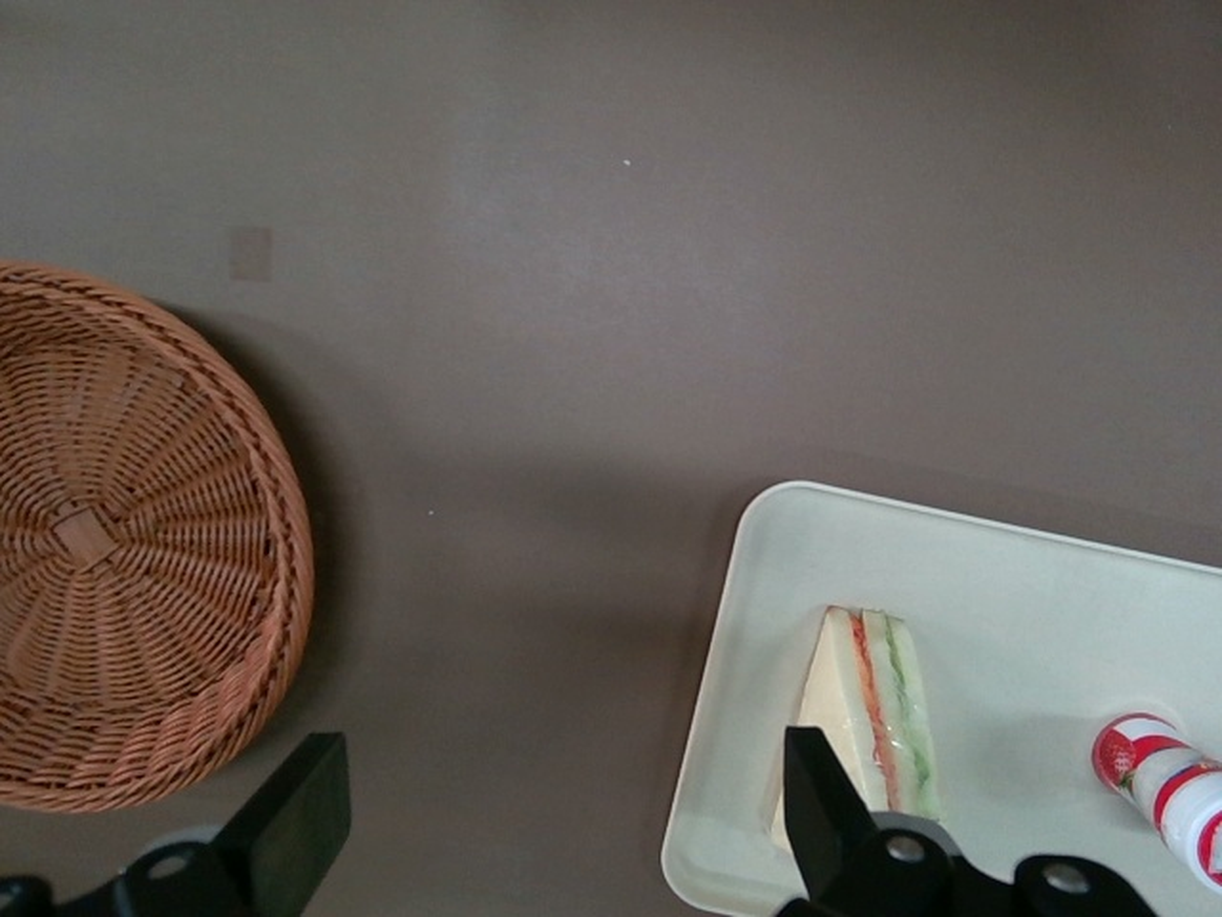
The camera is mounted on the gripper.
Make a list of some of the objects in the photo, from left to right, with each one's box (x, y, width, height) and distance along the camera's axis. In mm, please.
- brown wicker basket: [0, 262, 313, 550]; 425 mm
- white tray: [663, 481, 559, 436]; 417 mm
- sandwich: [796, 606, 145, 214]; 385 mm
- white and red bottle: [1092, 713, 130, 179]; 386 mm

